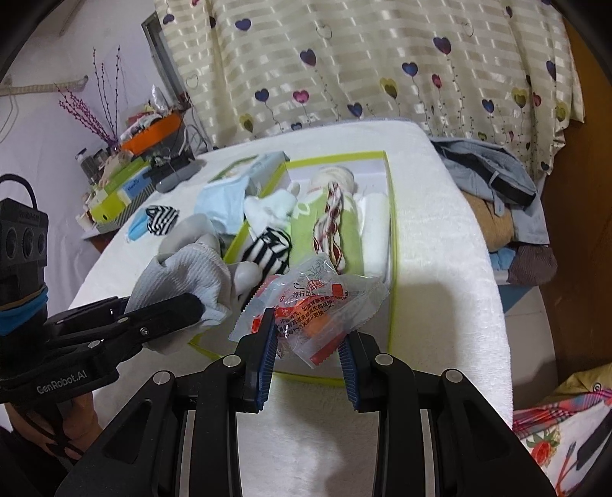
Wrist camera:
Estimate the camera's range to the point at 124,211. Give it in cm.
56.7 cm

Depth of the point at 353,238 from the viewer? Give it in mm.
171 mm

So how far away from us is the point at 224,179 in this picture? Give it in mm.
269 mm

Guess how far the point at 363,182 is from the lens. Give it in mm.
297 mm

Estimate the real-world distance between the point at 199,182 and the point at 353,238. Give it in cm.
46.4 cm

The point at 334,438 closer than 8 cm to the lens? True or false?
false

